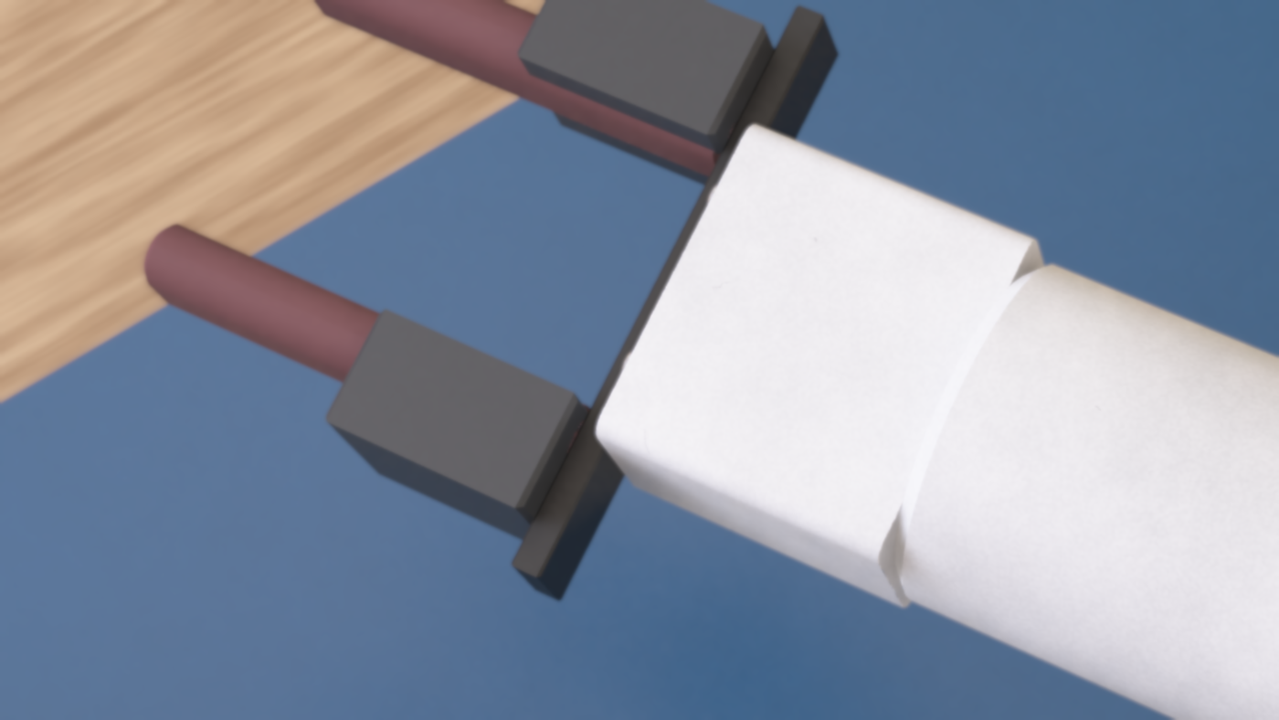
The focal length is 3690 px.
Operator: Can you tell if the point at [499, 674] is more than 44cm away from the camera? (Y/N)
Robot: Y
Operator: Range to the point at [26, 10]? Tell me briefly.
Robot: Roughly 188.8cm from the viewpoint.
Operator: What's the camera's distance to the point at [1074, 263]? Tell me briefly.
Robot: Maybe 83.7cm.
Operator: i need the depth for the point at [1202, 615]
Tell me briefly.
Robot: It's 60.5cm away.
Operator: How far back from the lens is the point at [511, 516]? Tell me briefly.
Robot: It's 65.6cm away.
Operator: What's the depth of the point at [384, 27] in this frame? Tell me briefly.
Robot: Around 69.2cm.
